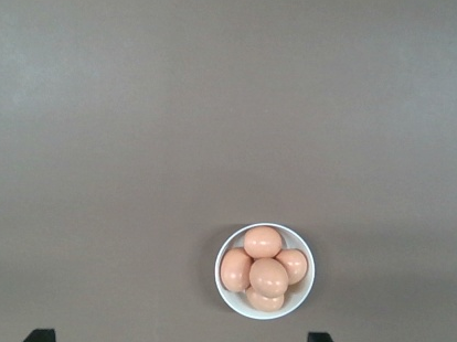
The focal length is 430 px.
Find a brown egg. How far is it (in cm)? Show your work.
Pixel: (293, 258)
Edges: (285, 249), (302, 278)
Size in the image = √((302 - 285)² + (278 - 249)²) = 34 px
Physical size ≈ 3.9 cm
Depth = focal length · physical size / size in the image = 430 · 3.9 / 34 = 49.3 cm
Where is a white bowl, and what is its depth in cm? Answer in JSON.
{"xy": [297, 291], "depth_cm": 52.4}
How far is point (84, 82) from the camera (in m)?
0.53
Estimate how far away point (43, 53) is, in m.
0.52
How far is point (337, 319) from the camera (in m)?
0.57
